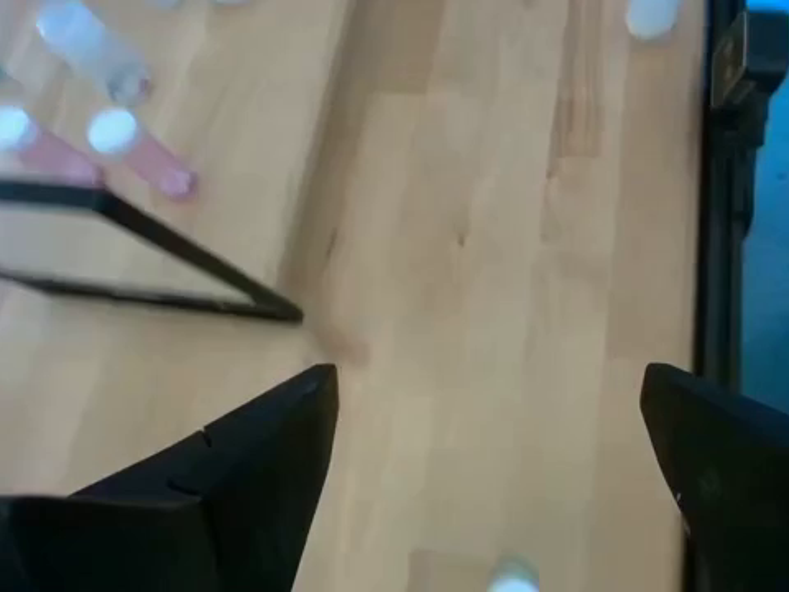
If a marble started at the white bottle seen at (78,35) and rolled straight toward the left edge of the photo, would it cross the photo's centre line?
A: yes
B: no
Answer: B
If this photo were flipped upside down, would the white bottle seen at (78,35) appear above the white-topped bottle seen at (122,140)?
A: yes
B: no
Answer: B
